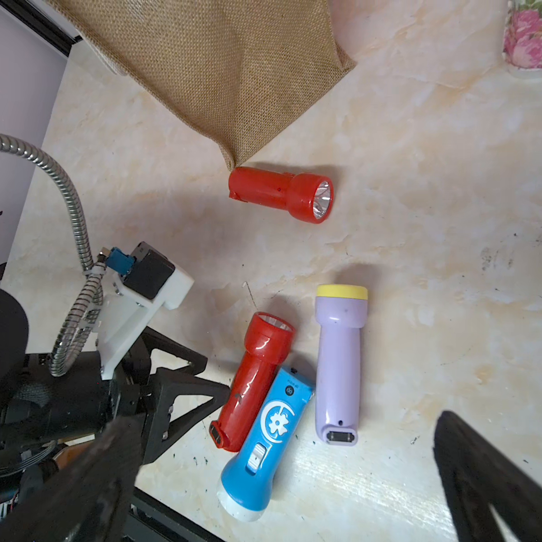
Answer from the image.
The lilac flashlight @ (341, 300) has a depth from the camera of 26 cm.
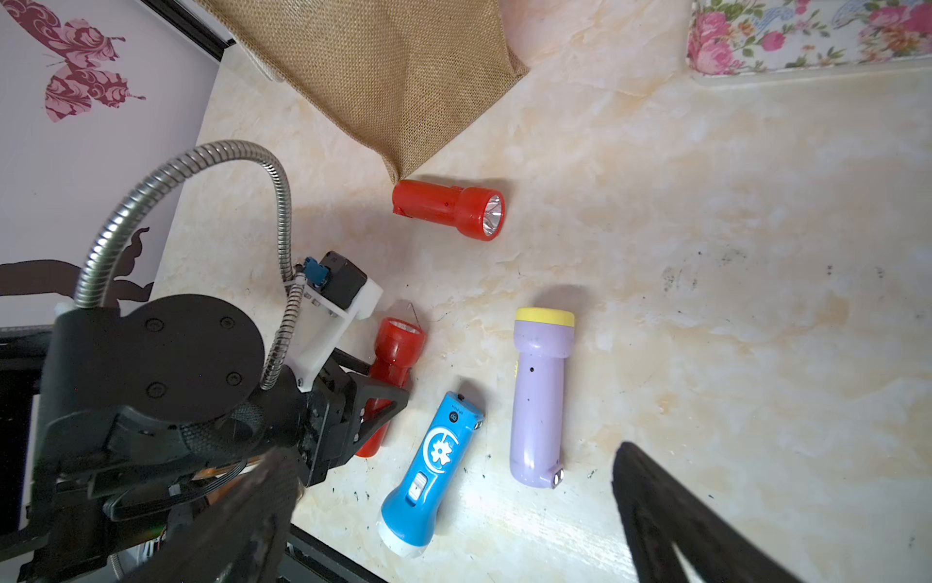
The lilac flashlight @ (541, 326) has a depth from the camera of 25 cm.
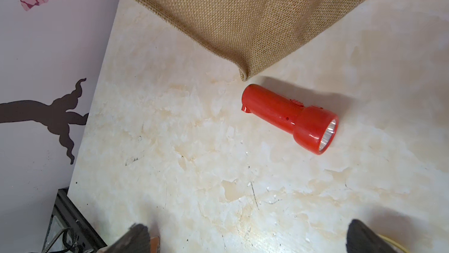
The red flashlight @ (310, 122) has a depth from the camera of 21 cm.
